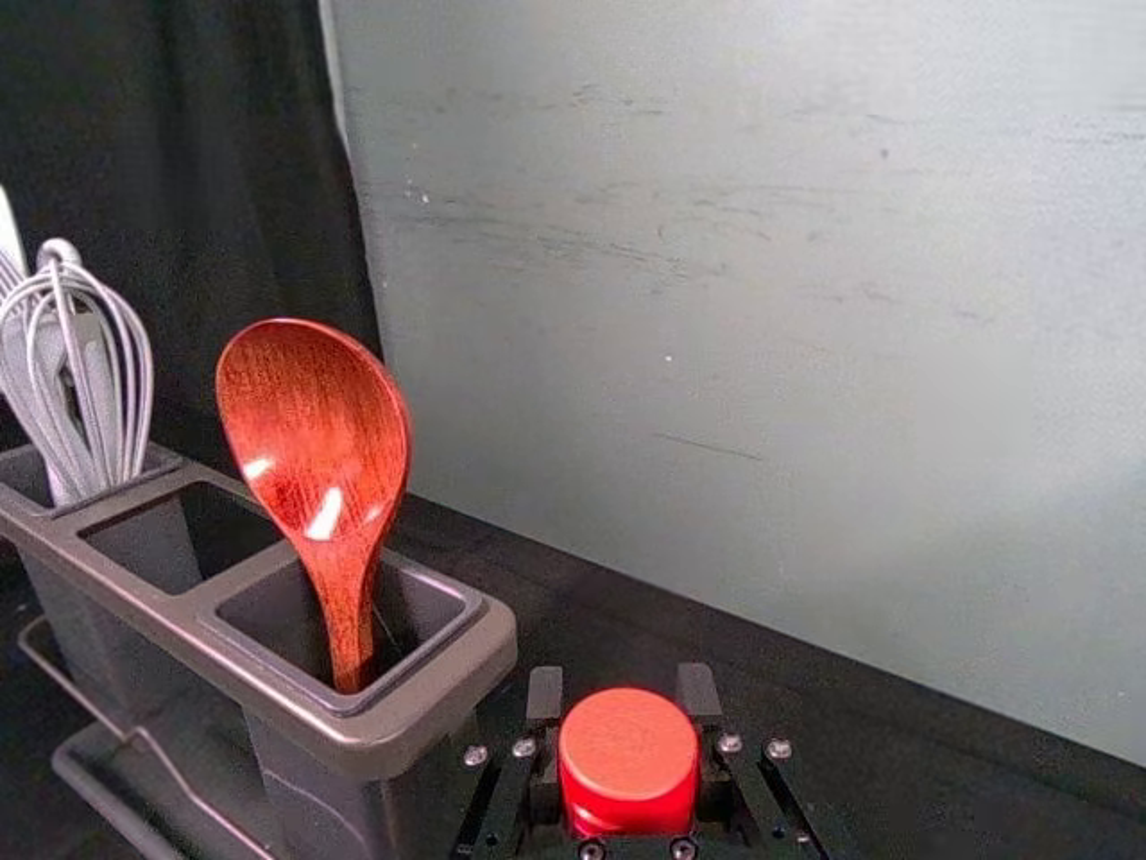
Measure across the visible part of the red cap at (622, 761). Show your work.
Actual size ~ 2.6 cm
Edge pixels: (559, 763), (698, 760)
Size in the image = sqrt((698 - 559)**2 + (763 - 760)**2) = 139 px
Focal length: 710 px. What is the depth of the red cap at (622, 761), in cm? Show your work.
Distance from the camera = focal length * actual size / size in the image = 710 * 2.6 / 139 = 13.3 cm
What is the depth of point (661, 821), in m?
0.124
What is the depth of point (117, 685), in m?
0.275
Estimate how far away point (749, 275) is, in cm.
65.6
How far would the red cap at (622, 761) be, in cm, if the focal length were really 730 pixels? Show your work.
Distance from the camera = focal length * actual size / size in the image = 730 * 2.6 / 139 = 13.7 cm
